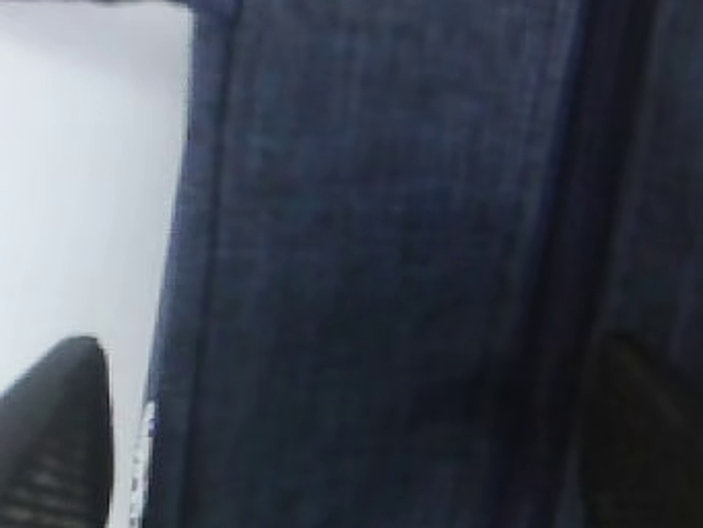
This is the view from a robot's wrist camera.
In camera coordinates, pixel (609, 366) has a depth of 4.4 in.
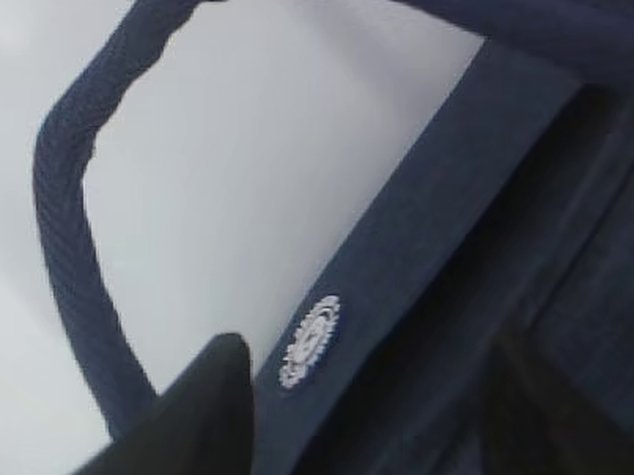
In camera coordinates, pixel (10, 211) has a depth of 12.6 in.
